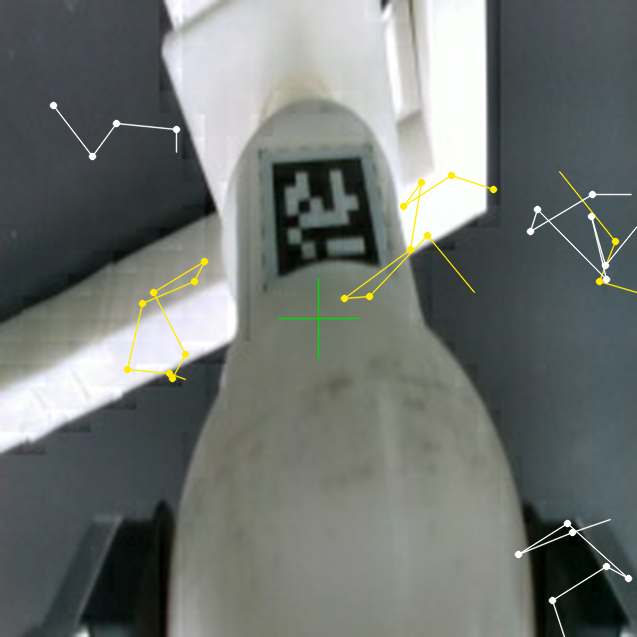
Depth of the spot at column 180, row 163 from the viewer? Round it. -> Roughly 20 cm
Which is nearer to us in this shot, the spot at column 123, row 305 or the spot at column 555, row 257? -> The spot at column 123, row 305
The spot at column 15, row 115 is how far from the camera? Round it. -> Roughly 19 cm
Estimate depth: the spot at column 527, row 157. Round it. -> Roughly 22 cm
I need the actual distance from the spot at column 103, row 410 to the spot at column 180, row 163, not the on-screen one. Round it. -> Roughly 11 cm
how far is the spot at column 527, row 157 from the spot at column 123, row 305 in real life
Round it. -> Roughly 20 cm
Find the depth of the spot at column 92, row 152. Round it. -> Roughly 20 cm
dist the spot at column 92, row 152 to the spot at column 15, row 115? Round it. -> Roughly 3 cm
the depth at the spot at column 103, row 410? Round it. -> Roughly 26 cm
